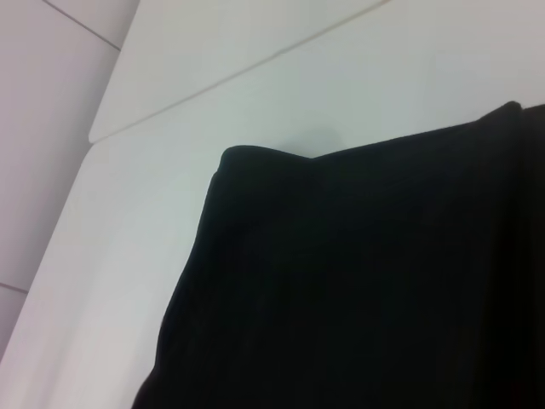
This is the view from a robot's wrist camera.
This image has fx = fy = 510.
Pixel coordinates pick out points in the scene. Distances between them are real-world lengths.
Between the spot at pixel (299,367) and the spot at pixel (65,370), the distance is 31 centimeters.
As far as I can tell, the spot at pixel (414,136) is 28 centimeters from the camera.
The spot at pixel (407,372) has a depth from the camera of 22 centimeters.
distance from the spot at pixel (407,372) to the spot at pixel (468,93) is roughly 15 centimeters
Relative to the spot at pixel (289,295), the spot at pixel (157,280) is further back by 13 centimeters.
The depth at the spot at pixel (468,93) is 27 centimeters.
